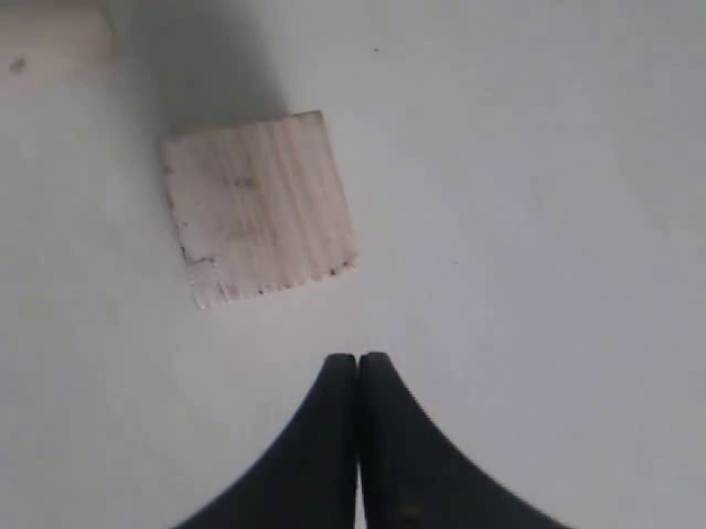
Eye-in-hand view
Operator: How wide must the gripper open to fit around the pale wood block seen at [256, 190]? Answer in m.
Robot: Maybe 0.047 metres.
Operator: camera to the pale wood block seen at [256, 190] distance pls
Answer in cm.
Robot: 15.4 centimetres or so.
